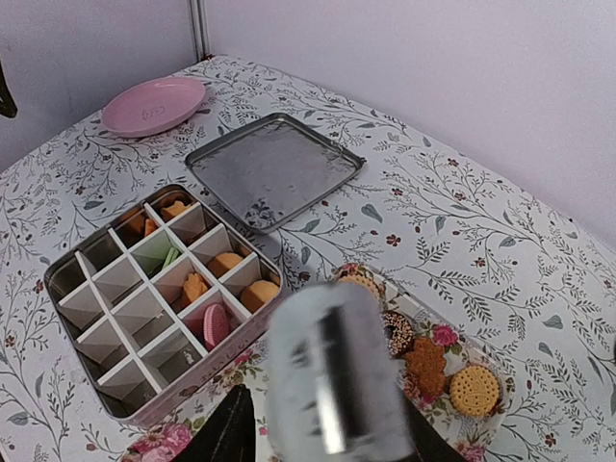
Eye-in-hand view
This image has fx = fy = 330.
what's the x/y/z offset of the lid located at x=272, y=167 from the fingertips in millimeters? camera axes: x right, y down, z forward
Answer: (-49, -132, 332)
